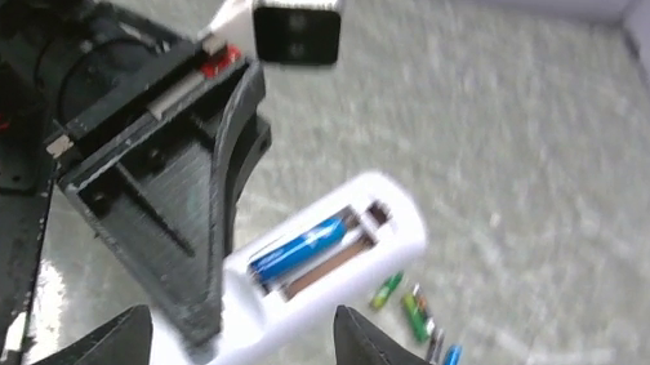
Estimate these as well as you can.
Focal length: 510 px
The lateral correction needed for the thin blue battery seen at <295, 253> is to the right.
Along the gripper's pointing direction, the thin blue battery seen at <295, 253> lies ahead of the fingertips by 55 millimetres.
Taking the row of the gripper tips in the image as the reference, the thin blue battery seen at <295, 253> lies above it.
